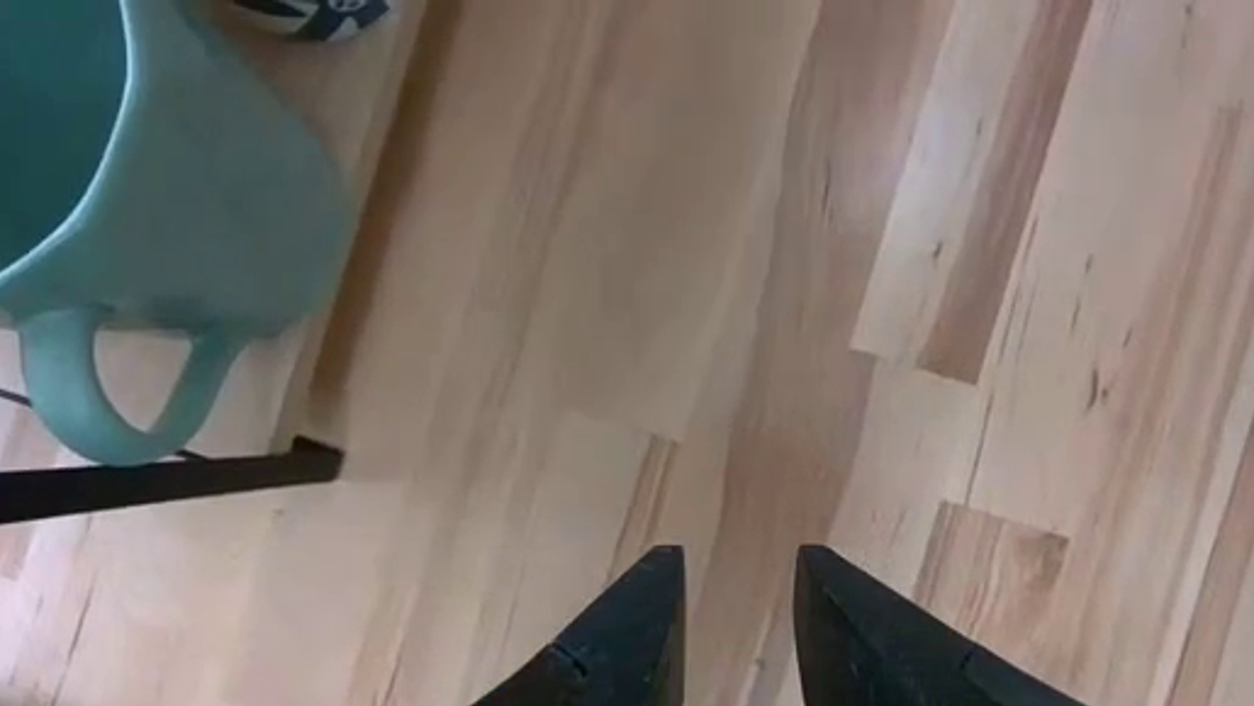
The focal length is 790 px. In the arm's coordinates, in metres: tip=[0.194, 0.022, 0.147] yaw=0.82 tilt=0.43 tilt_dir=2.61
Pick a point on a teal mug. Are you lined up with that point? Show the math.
Teal mug: pixel (122, 193)
Where the gripper would land: (756, 535)
Gap right in the picture ≈ -0.116 m
Gap up in the picture ≈ 0.068 m
Picture right, in the arm's axes = (cos(yaw), sin(yaw)) = (cos(0.82), sin(0.82)) = (0.682, 0.731)
Picture up, in the arm's axes = (-sin(yaw), cos(yaw)) = (-0.731, 0.682)
Move = gap right · picture right + gap up · picture up = -0.116 · (0.682, 0.731) + 0.068 · (-0.731, 0.682) = (-0.129, -0.038) m
New position = tip + move = (0.194, 0.022) + (-0.129, -0.038) = (0.065, -0.016) m
Distance to move = √((-0.129)² + (-0.038)²) = 0.134 m
Lined up (within 0.02 m)? 0.134 ≥ 0.02, so no
